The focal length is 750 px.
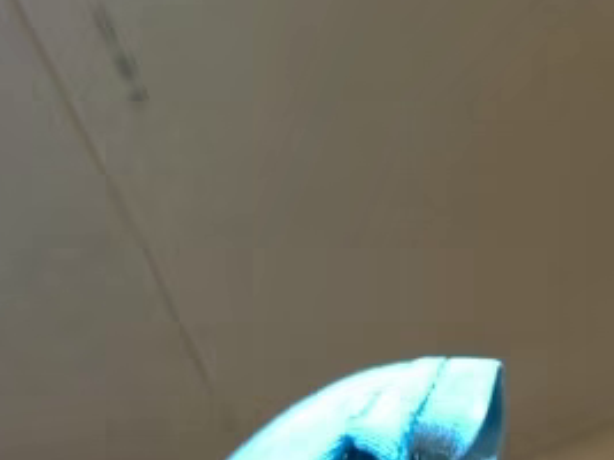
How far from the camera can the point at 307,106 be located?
591mm

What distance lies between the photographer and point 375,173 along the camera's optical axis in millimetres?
622

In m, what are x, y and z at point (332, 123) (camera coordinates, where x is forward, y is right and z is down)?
(0.599, 0.022, -0.086)

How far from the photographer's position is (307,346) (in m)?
0.695

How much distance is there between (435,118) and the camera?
604 millimetres

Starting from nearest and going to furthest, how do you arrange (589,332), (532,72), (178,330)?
(532,72)
(178,330)
(589,332)

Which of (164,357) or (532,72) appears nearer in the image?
(532,72)

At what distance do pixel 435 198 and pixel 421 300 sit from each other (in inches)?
4.05

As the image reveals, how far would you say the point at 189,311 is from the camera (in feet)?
2.175

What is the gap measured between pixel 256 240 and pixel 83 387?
20.3 cm

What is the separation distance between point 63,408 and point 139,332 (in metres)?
0.101

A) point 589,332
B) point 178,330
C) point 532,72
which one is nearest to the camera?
point 532,72

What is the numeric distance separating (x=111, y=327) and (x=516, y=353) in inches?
14.95

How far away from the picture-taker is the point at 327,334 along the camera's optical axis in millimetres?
691

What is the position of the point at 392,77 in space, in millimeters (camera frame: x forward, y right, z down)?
(586, 69, -121)

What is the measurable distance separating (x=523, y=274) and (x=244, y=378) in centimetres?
27.6

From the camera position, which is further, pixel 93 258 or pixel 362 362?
pixel 362 362

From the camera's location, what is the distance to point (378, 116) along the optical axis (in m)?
0.600

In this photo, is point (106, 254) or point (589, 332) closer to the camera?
point (106, 254)

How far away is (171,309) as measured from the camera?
659 mm

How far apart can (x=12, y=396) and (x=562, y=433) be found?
1.778ft

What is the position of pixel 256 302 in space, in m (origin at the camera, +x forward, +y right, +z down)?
(0.667, -0.042, 0.063)

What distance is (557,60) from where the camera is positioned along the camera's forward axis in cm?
59.0
